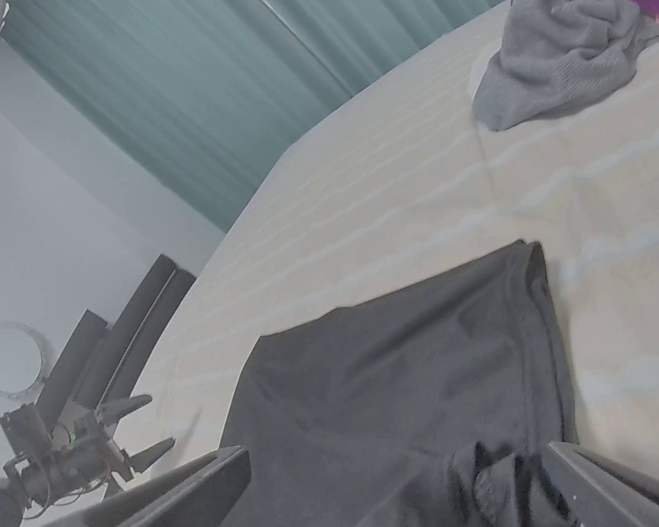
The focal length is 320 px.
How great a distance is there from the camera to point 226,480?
77 mm

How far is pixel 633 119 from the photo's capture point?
0.17m

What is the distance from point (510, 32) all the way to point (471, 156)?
139 mm

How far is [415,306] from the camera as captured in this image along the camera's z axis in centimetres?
21.7

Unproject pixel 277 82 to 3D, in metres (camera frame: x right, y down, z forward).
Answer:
(-0.301, -0.964, 1.635)

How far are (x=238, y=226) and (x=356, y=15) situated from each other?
1081 mm

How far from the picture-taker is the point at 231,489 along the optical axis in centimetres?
7.8

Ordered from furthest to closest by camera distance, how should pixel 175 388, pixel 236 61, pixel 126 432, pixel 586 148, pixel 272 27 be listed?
1. pixel 236 61
2. pixel 272 27
3. pixel 126 432
4. pixel 175 388
5. pixel 586 148

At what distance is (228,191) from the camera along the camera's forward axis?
2.35m

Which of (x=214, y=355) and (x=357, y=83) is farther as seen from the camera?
(x=357, y=83)

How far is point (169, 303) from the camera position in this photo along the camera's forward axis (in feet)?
7.50

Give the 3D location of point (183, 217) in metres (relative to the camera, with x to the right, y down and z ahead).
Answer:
(-1.160, -0.367, 2.520)

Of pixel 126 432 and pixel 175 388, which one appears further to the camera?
pixel 126 432

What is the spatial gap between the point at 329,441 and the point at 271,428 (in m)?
0.07

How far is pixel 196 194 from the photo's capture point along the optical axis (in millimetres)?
2472

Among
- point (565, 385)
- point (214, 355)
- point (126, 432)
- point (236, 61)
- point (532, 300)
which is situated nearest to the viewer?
point (565, 385)

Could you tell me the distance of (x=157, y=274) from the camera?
7.570ft

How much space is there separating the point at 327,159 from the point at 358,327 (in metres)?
0.60

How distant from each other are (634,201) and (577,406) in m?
0.13

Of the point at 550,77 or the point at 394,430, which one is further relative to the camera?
the point at 550,77

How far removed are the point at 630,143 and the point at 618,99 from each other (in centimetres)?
7.4

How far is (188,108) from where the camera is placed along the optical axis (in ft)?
6.27

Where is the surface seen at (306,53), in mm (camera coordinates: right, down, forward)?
(-146, -1037, 1475)
